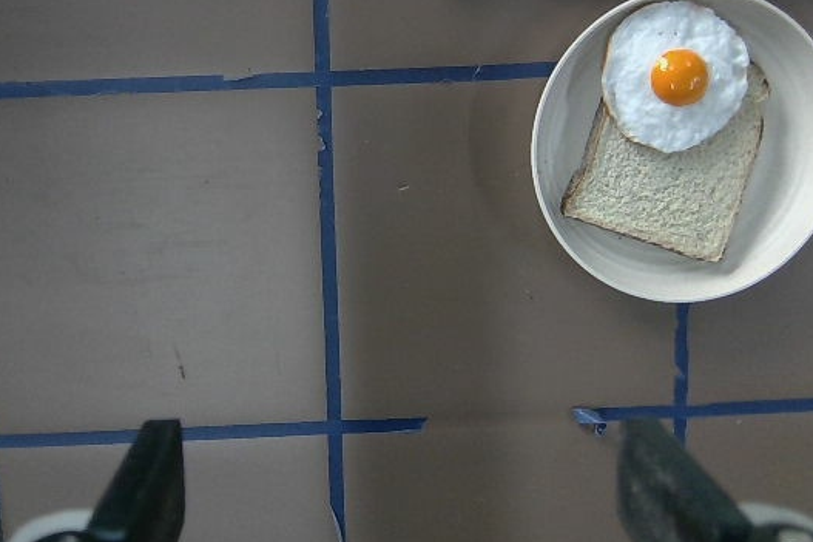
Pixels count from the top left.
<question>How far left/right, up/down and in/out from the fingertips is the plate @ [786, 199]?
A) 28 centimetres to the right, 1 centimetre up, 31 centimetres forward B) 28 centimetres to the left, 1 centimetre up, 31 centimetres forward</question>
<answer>A</answer>
